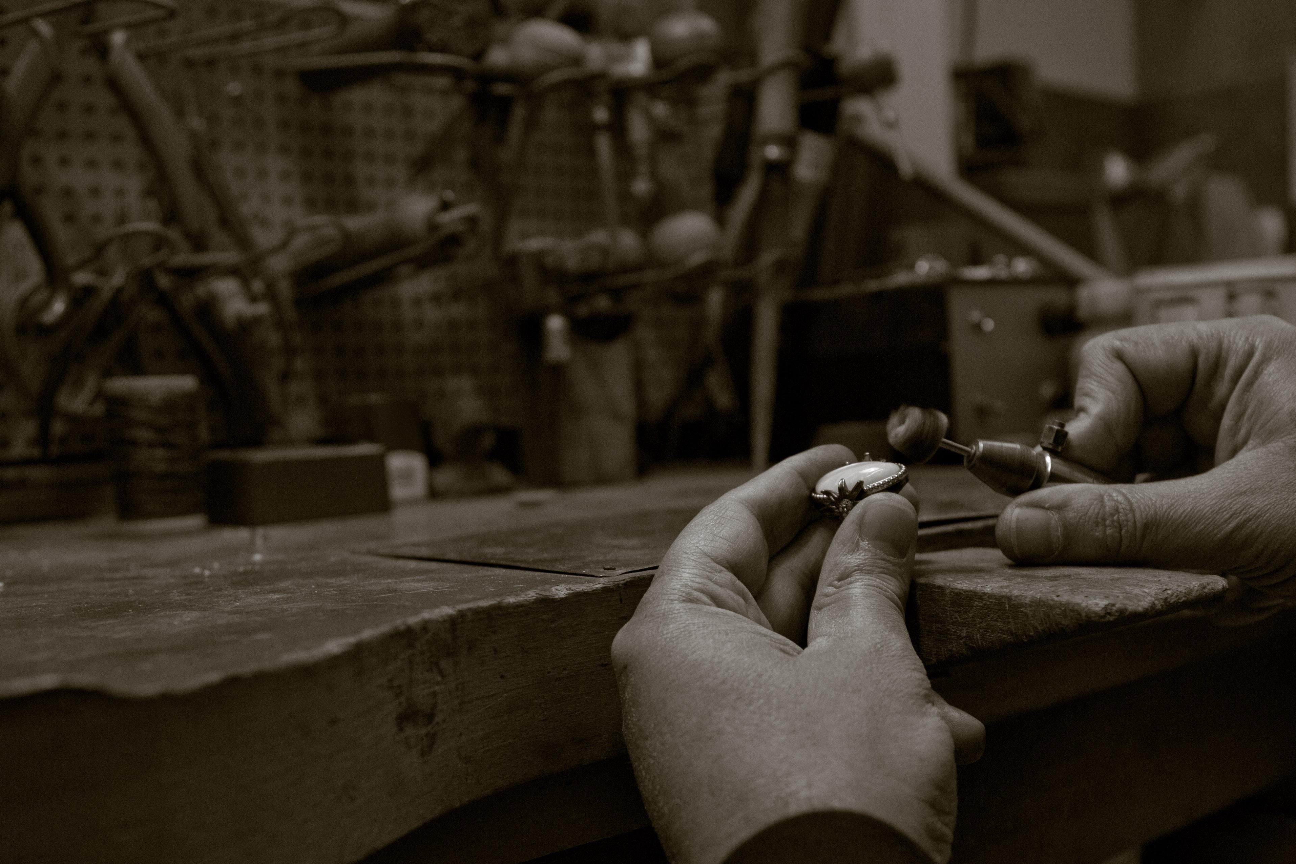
In reality, the hanging tool near column 195, row 223 is 54 mm wide.
The actual length of the wooden block near column 295, row 483 is close to 86 mm.
